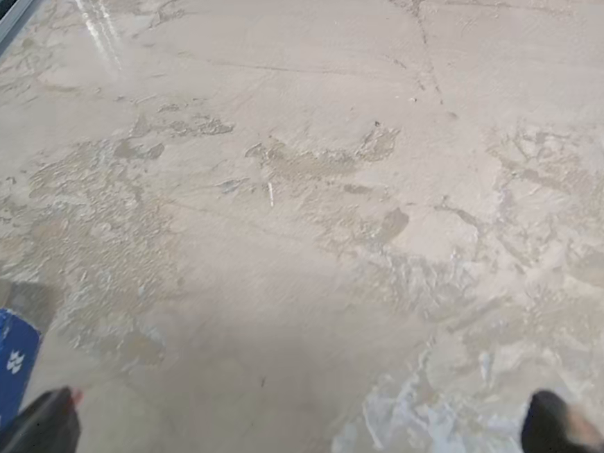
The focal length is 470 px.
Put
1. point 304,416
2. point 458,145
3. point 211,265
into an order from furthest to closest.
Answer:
point 458,145
point 211,265
point 304,416

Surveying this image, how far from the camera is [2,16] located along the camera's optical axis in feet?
1.135

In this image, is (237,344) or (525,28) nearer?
(237,344)

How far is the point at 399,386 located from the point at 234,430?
58mm

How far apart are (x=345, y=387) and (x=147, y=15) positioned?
0.245 m

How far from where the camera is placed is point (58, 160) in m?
0.233

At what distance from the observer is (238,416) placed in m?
0.171

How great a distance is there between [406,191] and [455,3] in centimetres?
14.0

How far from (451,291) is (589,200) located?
0.076 meters

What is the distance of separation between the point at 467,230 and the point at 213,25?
19.1cm

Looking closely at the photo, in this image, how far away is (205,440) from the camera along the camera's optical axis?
16.8 cm

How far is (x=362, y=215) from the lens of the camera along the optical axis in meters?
0.206

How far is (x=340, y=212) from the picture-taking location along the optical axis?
20.8cm

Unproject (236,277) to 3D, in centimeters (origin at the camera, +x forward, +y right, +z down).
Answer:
(19.6, -2.7, 1.8)

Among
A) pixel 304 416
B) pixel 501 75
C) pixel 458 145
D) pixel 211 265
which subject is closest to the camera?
pixel 304 416

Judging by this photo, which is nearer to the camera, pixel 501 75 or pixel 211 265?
pixel 211 265

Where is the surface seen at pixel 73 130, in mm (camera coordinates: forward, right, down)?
(242, -121, -48)

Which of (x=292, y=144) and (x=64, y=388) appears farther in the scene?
(x=292, y=144)

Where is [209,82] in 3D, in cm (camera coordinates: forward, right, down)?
(25.4, -5.2, -7.7)

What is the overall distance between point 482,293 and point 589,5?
197mm

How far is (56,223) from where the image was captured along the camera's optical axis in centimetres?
21.4

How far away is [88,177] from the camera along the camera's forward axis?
226 mm

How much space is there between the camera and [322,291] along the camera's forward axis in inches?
7.51
